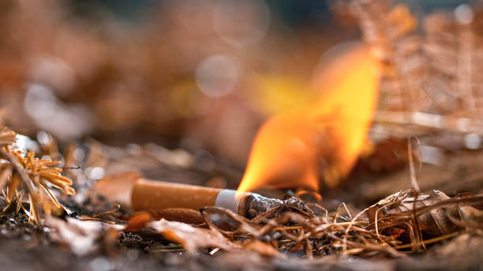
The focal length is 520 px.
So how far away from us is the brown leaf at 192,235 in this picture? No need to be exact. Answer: Around 13 cm
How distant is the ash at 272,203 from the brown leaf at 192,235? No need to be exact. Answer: Around 3 cm
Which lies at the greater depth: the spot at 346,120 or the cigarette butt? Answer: The spot at 346,120
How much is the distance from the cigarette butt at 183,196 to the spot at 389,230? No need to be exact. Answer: Around 6 cm
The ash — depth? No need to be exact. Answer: Around 15 cm
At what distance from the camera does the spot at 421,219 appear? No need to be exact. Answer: Around 14 cm
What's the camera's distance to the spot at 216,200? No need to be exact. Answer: Around 15 cm
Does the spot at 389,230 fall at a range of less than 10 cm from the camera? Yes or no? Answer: No
